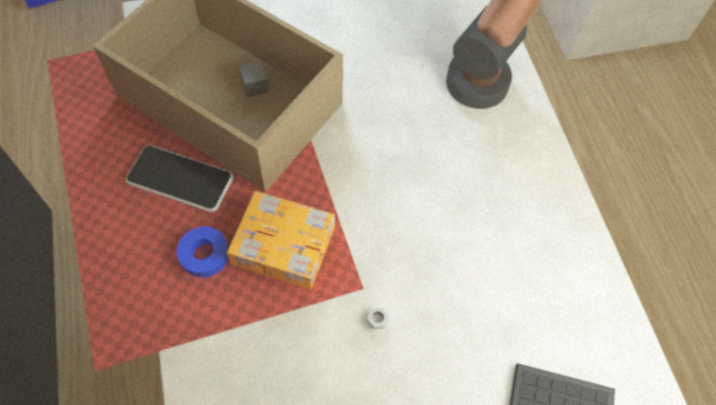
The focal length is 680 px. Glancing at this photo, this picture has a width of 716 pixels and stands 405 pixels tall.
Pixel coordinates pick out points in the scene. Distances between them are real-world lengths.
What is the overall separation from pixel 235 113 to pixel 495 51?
0.411 m

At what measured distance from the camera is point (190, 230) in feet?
3.159

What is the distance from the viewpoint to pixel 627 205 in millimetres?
1785

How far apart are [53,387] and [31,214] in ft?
1.284

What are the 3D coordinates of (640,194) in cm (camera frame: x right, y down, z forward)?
(75.0, -2.0, 180.2)

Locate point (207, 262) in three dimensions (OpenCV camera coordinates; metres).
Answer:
(-0.208, 0.082, 0.942)

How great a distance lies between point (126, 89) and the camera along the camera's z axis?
1.038m

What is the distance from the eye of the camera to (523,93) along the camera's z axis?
111.8 cm

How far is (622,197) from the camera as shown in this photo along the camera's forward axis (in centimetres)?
179.6

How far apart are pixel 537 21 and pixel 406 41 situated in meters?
1.063

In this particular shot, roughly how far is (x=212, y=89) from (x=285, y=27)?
171mm

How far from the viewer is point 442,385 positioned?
2.926 ft

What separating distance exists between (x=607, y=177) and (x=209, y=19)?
1.173 m

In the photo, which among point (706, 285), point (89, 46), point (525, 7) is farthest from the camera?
point (89, 46)

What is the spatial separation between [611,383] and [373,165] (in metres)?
0.454

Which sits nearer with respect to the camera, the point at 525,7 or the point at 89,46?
the point at 525,7

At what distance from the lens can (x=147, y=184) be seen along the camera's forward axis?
3.306 ft

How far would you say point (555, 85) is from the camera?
196.3cm

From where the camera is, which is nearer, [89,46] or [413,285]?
[413,285]

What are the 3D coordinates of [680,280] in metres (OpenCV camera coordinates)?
(0.803, 0.194, 1.691)

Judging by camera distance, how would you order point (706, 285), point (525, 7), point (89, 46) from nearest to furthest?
point (525, 7) < point (706, 285) < point (89, 46)

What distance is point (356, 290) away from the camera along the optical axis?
949 mm

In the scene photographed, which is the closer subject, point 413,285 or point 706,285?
point 413,285
